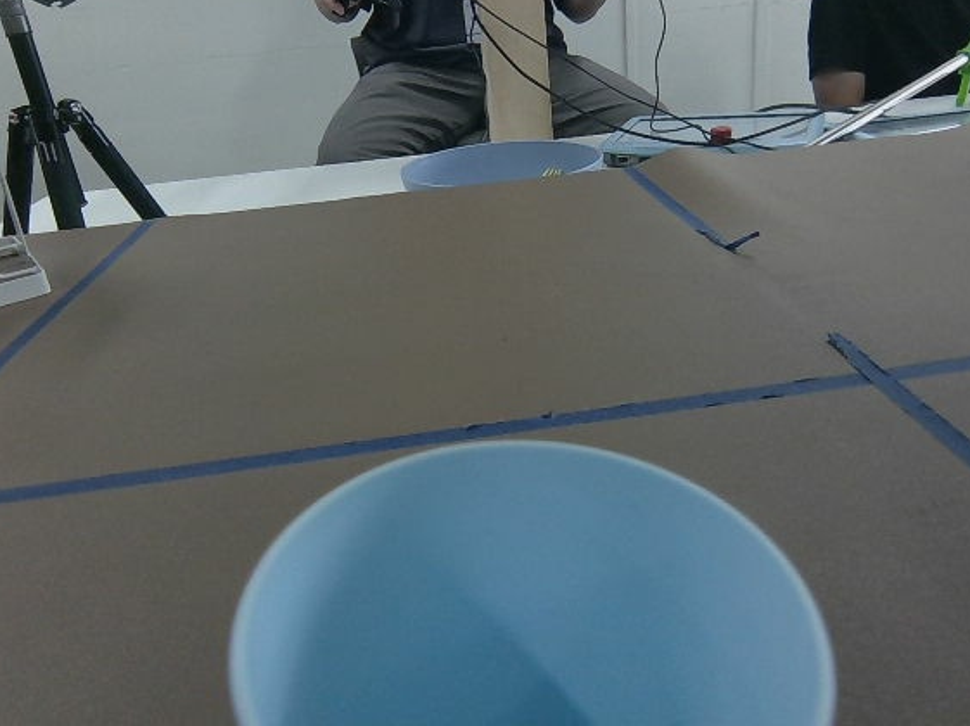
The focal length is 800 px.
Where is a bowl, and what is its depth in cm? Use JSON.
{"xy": [374, 583], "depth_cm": 15.3}
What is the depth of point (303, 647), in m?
0.142
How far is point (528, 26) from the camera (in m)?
1.208
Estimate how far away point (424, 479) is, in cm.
15.3
